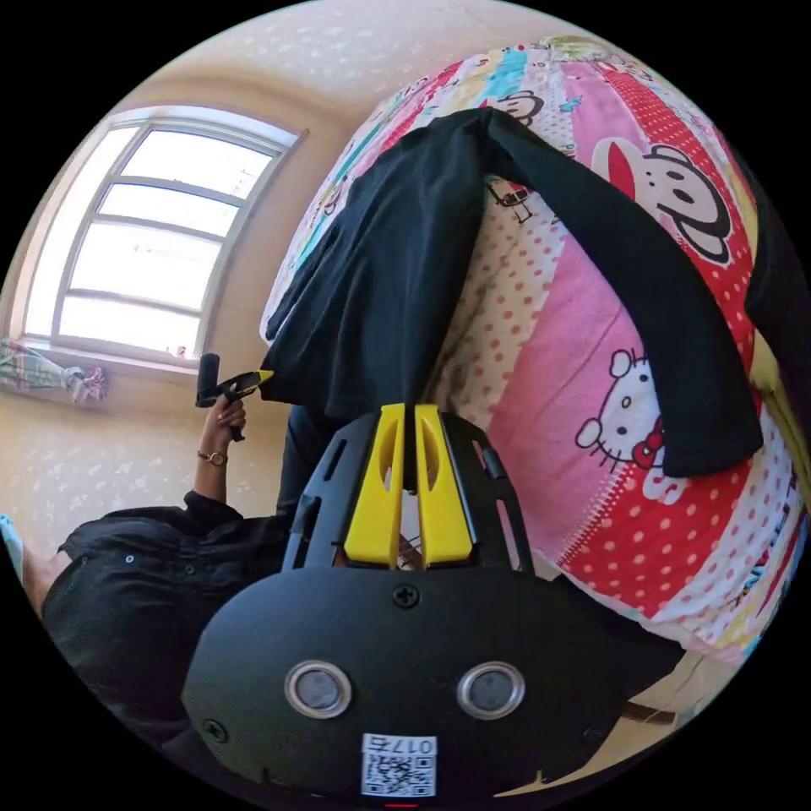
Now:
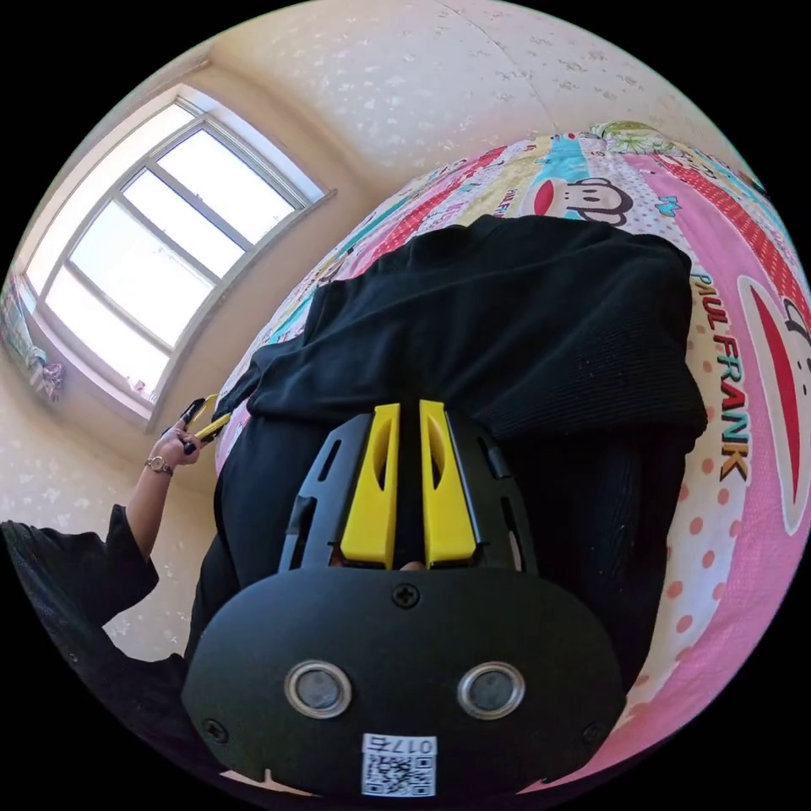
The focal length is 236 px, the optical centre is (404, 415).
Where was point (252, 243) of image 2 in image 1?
[243, 198]
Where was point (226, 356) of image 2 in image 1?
[253, 298]
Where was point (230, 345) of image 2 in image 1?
[253, 289]
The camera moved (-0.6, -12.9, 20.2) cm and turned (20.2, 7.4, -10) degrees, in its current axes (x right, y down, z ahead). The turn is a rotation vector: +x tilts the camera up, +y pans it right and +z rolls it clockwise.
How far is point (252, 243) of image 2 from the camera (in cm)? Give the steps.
In image 1: (243, 198)
Lens distortion: too large to triangulate
Estimated depth ≈ 113.9 cm
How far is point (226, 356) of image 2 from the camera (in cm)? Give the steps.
In image 1: (253, 298)
Lens distortion: too large to triangulate
Estimated depth ≈ 112.9 cm
